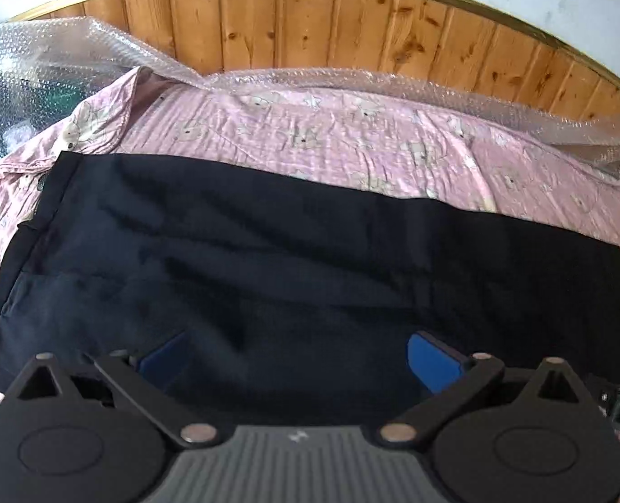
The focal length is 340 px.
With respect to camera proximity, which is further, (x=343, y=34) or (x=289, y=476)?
(x=343, y=34)

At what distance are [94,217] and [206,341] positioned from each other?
22.1cm

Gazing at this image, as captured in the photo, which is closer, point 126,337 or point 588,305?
point 126,337

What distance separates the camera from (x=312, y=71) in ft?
1.624

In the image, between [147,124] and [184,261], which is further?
[147,124]

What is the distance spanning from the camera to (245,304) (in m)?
0.301

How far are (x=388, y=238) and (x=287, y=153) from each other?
0.591 feet

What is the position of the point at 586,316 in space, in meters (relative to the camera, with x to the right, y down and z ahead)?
(0.349, 0.078, 0.314)

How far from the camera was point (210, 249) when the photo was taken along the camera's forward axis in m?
0.333

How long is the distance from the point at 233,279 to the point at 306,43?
1.289 ft

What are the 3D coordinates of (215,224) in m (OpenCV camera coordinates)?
(-0.102, -0.029, 0.354)

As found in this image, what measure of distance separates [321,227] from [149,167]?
240 millimetres

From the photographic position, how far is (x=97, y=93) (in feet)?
1.407

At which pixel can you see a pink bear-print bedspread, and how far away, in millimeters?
[365,140], 462 millimeters

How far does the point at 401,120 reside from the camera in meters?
0.486

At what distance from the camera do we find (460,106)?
1.638 feet

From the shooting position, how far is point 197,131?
1.494ft

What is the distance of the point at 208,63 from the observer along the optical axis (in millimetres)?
498
